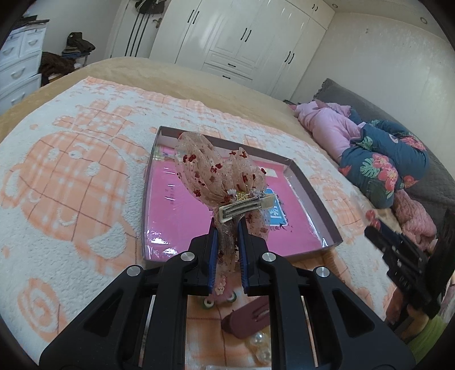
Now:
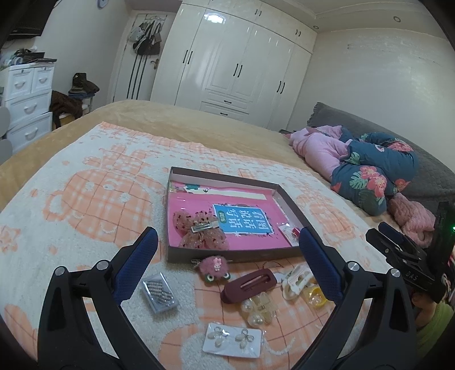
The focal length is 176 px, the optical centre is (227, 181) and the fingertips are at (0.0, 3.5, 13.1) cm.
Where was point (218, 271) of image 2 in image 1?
[221, 295]
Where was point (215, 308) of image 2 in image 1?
[214, 342]
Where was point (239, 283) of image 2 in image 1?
[249, 311]
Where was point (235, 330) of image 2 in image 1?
out of view
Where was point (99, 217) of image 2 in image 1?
[58, 200]
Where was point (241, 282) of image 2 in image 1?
[252, 309]
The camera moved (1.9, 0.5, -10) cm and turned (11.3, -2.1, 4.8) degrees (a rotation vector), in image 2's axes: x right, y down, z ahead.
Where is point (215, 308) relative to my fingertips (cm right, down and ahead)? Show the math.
Same point in image 1: (214, 342)
Lens distortion: too large to triangulate
Estimated depth ≈ 17.7 cm
Right of the camera ≈ -1.4 cm
Down from the camera ≈ 16.0 cm
From the fingertips = (right, down, depth) − fingertips = (-1.4, 16.0, 17.7) − (0.0, 3.5, 13.1) = (-1.4, 12.5, 4.6) cm
If I closed now, would that point be between the fingertips? no
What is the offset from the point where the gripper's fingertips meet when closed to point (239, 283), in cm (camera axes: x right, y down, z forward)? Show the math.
Same point in image 1: (249, 311)
Lens distortion: too large to triangulate
Estimated depth ≈ 20.0 cm
Right of the camera ≈ 1.6 cm
Down from the camera ≈ 13.4 cm
From the fingertips = (right, down, depth) − fingertips = (1.6, 13.4, 20.0) − (0.0, 3.5, 13.1) = (1.6, 9.9, 6.9) cm
If I closed now, would that point be between the fingertips? no
